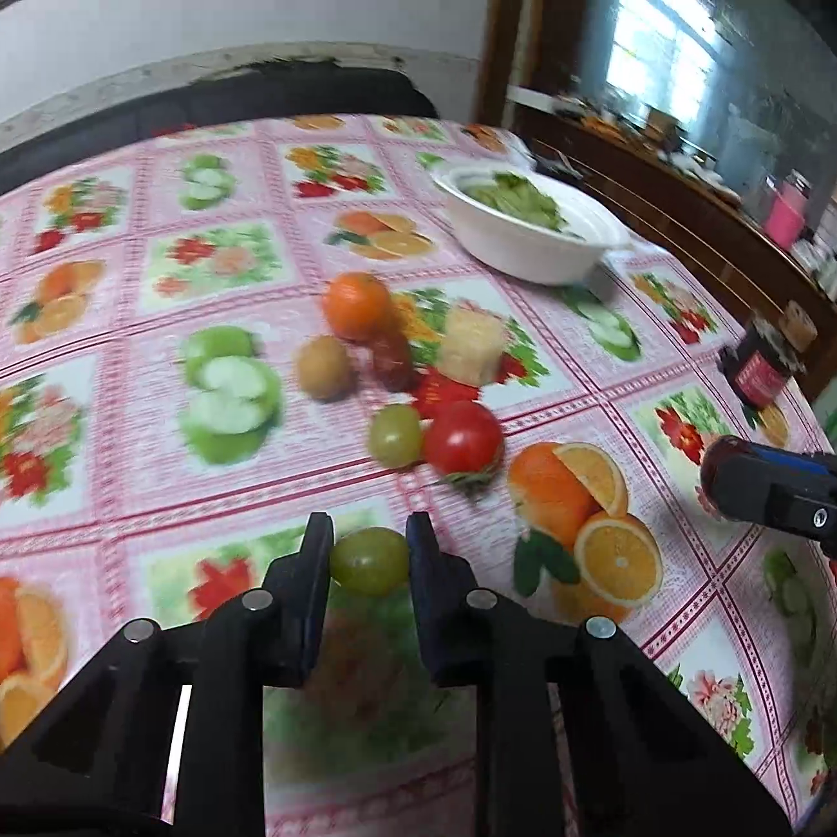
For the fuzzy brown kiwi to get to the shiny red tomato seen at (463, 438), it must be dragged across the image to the right.
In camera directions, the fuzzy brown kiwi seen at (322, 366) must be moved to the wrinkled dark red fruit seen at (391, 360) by 1.2 inches to the right, 0.2 inches up and 0.4 inches forward.
